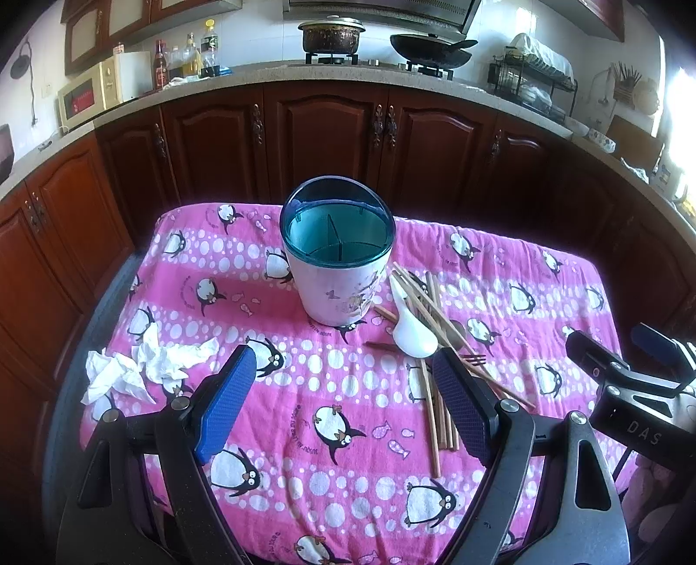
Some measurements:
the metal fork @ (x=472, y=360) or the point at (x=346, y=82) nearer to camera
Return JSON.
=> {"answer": "metal fork @ (x=472, y=360)"}
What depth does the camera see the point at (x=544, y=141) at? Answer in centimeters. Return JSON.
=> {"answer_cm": 71.8}
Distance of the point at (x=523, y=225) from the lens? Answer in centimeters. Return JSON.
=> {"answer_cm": 101.7}
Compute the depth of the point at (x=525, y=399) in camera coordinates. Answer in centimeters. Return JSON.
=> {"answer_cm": 25.3}
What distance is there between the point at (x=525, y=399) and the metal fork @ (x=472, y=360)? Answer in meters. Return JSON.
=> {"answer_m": 0.092}
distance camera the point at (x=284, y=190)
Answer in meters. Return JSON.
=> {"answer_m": 0.933}
